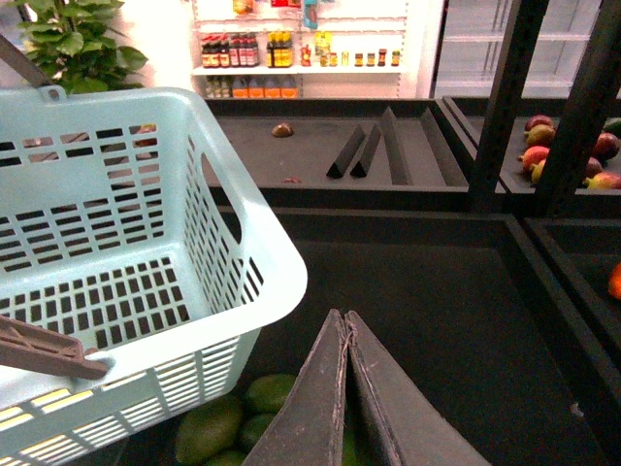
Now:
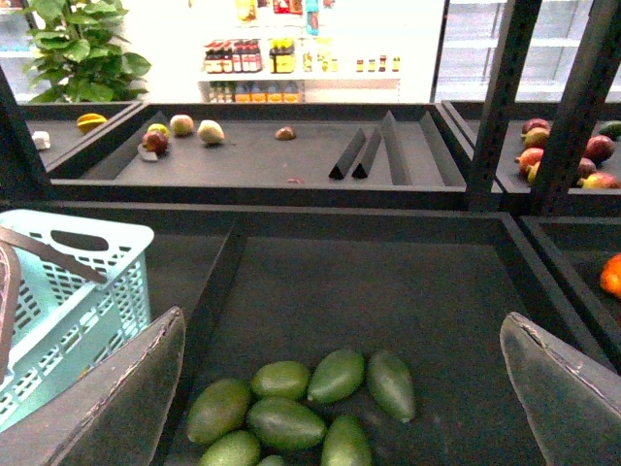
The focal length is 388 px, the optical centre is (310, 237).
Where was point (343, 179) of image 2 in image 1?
[341, 177]
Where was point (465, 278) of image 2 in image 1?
[468, 282]
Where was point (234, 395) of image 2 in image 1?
[227, 411]
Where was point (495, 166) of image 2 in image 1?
[499, 167]
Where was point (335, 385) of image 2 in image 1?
hidden
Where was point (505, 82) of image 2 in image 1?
[511, 79]
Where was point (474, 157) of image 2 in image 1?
[477, 157]
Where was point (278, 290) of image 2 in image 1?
hidden
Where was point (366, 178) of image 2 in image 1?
[365, 177]
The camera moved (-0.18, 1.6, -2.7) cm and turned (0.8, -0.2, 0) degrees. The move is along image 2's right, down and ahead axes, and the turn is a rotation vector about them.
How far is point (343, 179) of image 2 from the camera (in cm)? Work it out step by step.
In image 1: (341, 177)
Lens distortion: small
With the camera's turn undone = (341, 177) rotated by (-0.8, 0.2, 0) degrees = (342, 183)
Parallax in y = 183 − 179 = 4 px, too small to triangulate
Estimated depth ≈ 110.4 cm
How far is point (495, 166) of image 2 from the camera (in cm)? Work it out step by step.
In image 1: (499, 167)
Lens distortion: small
With the camera's turn undone = (499, 167) rotated by (-0.8, 0.2, 0) degrees = (500, 172)
Parallax in y = 172 − 166 = 6 px, too small to triangulate
Estimated depth ≈ 77.5 cm
